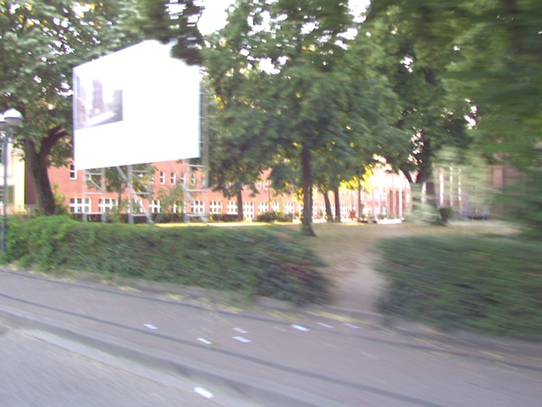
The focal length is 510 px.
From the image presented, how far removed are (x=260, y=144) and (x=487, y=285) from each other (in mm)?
10932

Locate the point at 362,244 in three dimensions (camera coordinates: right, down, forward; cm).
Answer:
(301, 131, 1695)

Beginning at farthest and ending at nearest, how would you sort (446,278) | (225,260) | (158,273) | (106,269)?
(106,269) → (158,273) → (225,260) → (446,278)

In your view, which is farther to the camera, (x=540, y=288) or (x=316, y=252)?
(x=316, y=252)

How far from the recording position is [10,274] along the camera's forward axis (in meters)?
11.2

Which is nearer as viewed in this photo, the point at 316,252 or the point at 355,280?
the point at 316,252

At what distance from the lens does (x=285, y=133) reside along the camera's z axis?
53.4 ft

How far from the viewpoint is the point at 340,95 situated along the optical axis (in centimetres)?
1589

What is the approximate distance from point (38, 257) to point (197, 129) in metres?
4.97

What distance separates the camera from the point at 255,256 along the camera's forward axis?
23.5 ft

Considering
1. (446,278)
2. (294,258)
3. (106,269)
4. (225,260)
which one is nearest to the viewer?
(446,278)

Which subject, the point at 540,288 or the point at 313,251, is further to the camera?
the point at 313,251

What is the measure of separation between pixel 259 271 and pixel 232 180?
585 inches

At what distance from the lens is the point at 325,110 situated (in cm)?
1640

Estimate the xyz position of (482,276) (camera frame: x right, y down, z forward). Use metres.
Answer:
(2.18, 0.73, 5.38)

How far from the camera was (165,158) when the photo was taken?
10.6m

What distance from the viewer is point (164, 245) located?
8880mm

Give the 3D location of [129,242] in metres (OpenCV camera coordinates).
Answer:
(-2.61, 0.70, 9.27)

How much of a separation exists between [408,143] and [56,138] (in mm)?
14692

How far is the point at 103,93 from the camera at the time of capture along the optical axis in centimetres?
1216

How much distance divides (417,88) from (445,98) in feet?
5.74

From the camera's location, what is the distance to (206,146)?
35.0ft

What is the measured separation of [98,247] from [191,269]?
2831mm
